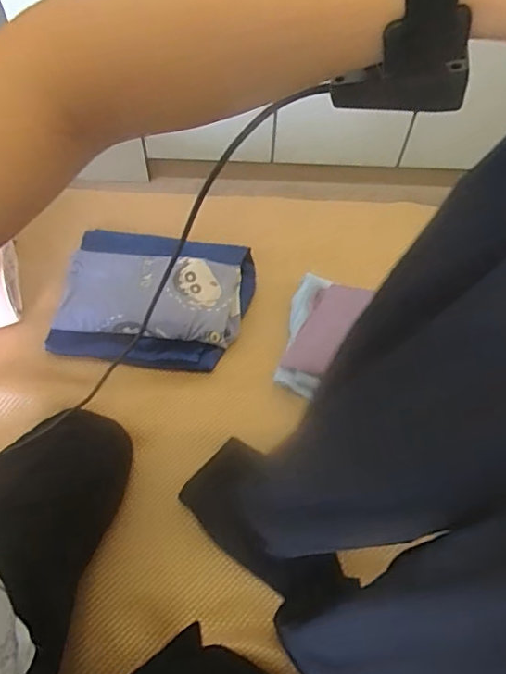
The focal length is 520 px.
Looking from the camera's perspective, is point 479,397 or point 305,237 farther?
point 305,237

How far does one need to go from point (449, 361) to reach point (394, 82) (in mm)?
194

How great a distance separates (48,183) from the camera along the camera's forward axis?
0.258 m

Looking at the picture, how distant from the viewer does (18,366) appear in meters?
0.835

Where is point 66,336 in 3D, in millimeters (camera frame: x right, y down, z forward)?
(-308, 0, 860)

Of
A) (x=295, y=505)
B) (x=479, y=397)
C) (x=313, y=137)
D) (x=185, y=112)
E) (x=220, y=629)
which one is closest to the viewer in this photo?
(x=185, y=112)

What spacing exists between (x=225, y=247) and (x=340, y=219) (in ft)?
0.878

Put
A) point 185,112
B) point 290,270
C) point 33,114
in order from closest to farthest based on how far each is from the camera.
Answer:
point 33,114 → point 185,112 → point 290,270

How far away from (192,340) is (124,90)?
0.639 m

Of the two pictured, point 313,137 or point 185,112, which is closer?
point 185,112

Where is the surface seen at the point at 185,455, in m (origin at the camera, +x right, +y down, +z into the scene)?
(-0.104, 0.183, 0.805)

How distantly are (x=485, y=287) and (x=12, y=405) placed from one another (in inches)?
28.03

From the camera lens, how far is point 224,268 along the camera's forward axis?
92.6 cm

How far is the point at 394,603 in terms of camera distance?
43.9 centimetres

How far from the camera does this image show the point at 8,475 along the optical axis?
0.653 meters

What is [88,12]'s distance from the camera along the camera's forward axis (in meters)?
0.235

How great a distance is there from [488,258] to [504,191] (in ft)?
0.149

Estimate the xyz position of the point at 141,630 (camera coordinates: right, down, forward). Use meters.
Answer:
(-0.143, 0.375, 0.658)

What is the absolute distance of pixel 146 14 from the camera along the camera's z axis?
0.227 metres

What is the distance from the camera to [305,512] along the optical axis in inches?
21.47

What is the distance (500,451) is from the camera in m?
0.354

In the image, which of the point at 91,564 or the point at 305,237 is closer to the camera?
the point at 91,564

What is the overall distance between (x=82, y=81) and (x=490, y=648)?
44.6cm
